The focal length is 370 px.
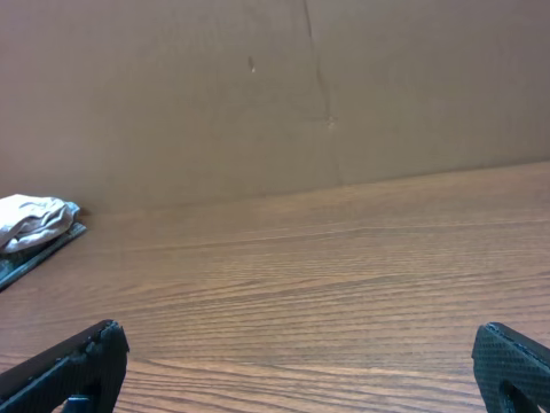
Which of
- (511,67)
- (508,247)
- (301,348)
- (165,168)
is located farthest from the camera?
(165,168)

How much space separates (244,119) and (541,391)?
0.59 m

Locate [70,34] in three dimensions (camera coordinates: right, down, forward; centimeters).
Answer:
(-33.2, -27.9, 62.2)

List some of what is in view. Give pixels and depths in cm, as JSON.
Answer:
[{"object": "brown cardboard wall", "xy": [303, 92], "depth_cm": 57.1}]

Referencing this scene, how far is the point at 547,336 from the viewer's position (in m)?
0.28

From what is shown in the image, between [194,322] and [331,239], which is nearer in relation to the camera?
[194,322]

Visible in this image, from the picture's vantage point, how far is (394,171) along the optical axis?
600mm

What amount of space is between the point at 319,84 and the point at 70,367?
1.768 feet

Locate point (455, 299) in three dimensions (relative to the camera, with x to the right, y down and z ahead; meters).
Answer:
(0.169, 0.088, 0.337)

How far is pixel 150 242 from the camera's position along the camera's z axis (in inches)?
24.88

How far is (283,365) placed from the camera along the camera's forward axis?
32.7 cm

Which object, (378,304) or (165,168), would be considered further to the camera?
(165,168)

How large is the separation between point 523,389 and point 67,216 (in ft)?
2.55

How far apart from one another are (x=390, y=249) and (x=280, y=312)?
15.1 cm

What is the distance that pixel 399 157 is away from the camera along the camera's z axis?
0.58 meters

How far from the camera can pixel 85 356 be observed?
8.0cm

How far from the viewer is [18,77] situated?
694 mm

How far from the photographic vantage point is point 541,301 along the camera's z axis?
30.7cm
